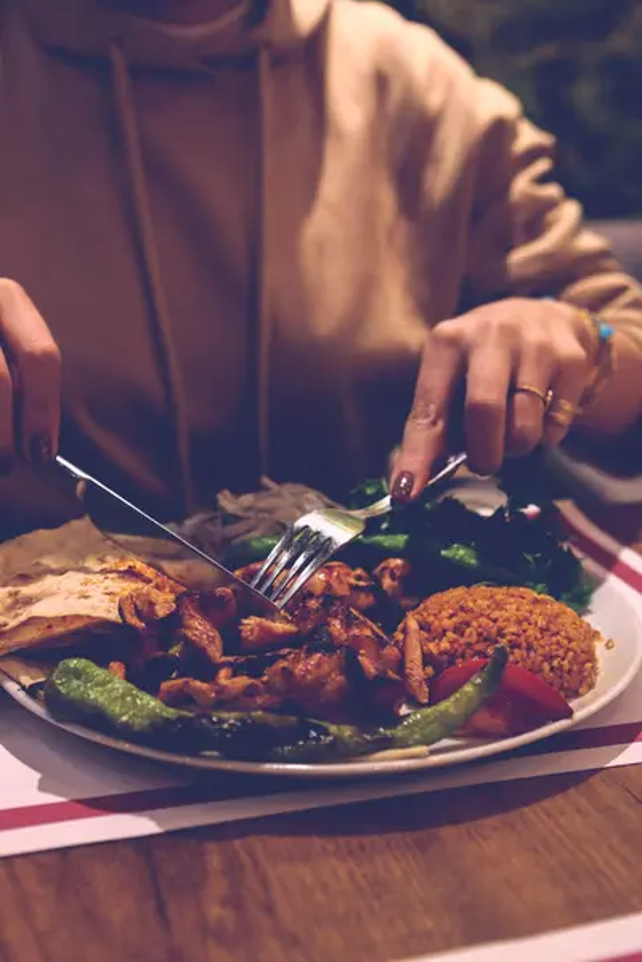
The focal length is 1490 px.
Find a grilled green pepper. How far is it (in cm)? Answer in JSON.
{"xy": [254, 728], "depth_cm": 54.5}
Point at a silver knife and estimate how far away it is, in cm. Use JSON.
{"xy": [158, 542], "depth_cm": 69.3}
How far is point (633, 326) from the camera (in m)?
0.858
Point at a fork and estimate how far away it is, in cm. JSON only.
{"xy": [321, 542], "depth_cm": 65.9}
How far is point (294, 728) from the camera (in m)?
0.547
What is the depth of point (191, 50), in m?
0.777
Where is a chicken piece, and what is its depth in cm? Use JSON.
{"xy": [414, 661], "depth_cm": 60.0}
